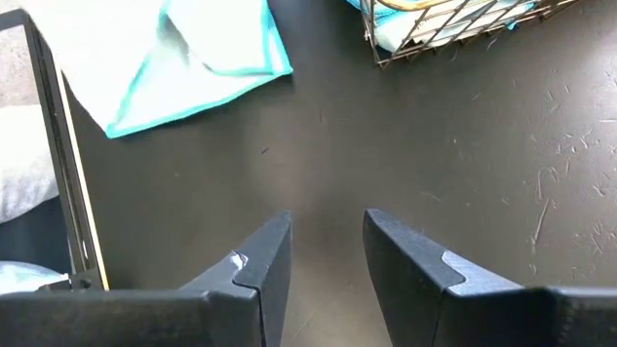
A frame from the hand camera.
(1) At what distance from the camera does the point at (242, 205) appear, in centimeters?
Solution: 27.7
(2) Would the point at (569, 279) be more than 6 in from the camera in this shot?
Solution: Yes
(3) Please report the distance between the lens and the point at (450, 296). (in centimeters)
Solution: 5.7
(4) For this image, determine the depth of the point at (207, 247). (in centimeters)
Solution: 27.4
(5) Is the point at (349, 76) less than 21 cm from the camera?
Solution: No
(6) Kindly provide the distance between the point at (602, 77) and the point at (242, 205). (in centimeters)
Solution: 33.0
